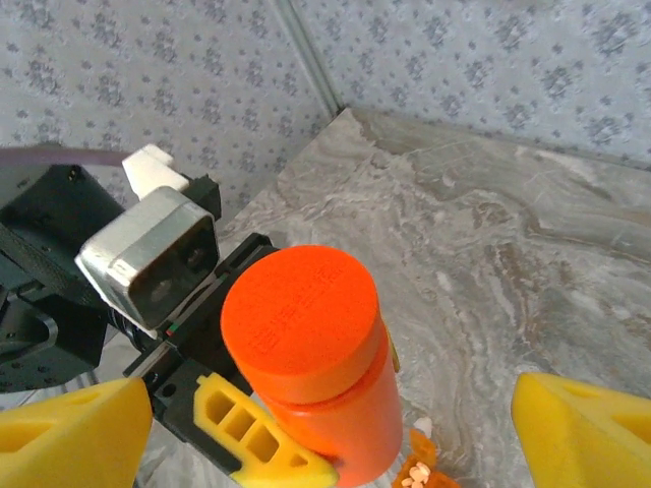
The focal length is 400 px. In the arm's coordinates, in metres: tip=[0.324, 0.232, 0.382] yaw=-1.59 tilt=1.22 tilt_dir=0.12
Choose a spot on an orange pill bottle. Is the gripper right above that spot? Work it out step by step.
Orange pill bottle: at (303, 330)
Where the gripper would land: below the picture
Offset right in the picture ≈ -0.010 m
Offset up in the picture ≈ 0.023 m
Picture right, in the arm's axes = (cos(yaw), sin(yaw)) = (cos(-1.59), sin(-1.59)) = (-0.019, -1.000)
Picture up, in the arm's axes = (-sin(yaw), cos(yaw)) = (1.000, -0.019)
Move = offset right × picture right + offset up × picture up = -0.010 × (-0.019, -1.000) + 0.023 × (1.000, -0.019) = (0.023, 0.010) m
Target = tip + move = (0.324, 0.232) + (0.023, 0.010) = (0.347, 0.242) m
Distance to move = √(0.023² + 0.010²) = 0.025 m
Lined up (within 0.02 m)? 0.025 ≥ 0.02, so no
